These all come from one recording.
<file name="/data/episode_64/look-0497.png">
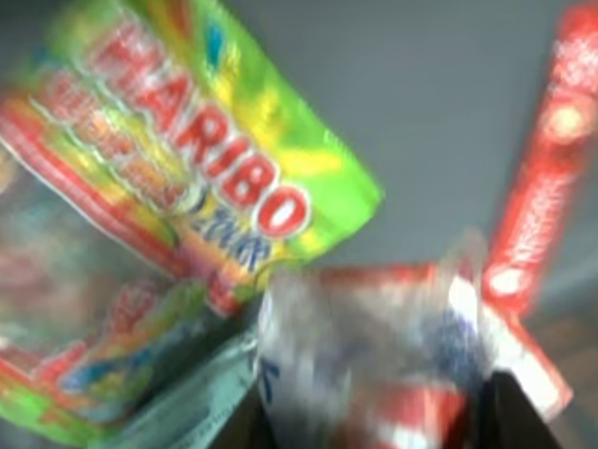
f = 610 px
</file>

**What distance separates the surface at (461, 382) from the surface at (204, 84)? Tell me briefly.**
0.168 metres

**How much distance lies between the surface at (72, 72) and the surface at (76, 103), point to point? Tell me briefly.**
About 0.011 metres.

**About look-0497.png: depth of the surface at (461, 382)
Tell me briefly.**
Maybe 0.083 metres.

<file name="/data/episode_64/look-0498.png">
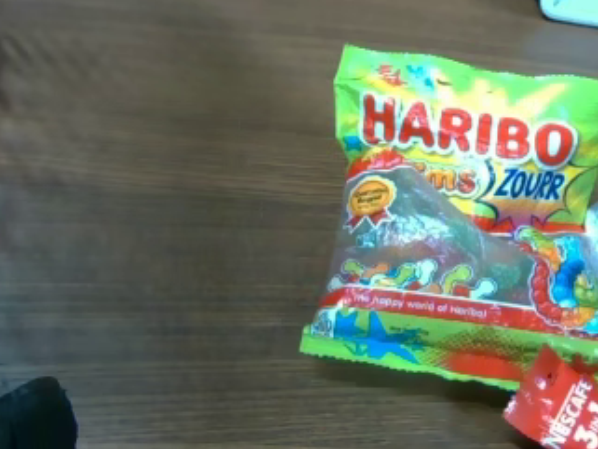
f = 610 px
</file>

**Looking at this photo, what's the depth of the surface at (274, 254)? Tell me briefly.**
Somewhere near 0.279 metres.

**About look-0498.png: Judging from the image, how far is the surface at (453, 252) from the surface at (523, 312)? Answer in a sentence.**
It comes to 0.036 metres.

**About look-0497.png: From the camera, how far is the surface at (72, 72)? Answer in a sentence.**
I'd estimate 0.214 metres.

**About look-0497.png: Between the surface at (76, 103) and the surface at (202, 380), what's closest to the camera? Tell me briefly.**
Going with the surface at (76, 103).

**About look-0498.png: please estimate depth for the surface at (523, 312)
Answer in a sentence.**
That's 0.231 metres.

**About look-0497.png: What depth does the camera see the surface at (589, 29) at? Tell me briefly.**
Looks like 0.235 metres.

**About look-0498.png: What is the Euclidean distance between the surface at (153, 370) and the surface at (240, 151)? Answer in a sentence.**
I'd say 0.124 metres.

